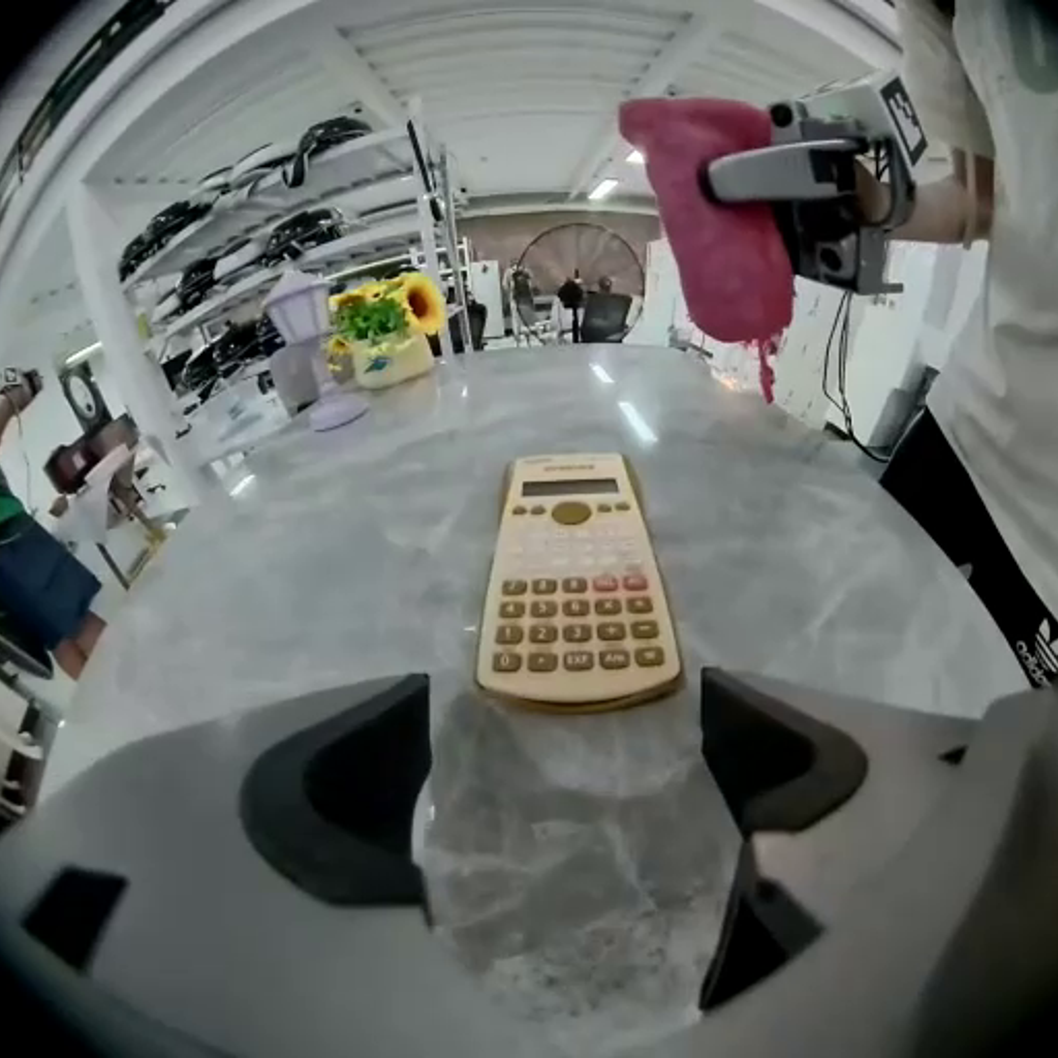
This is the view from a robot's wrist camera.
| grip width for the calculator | 7.2 centimeters |
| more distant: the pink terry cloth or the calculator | the pink terry cloth |
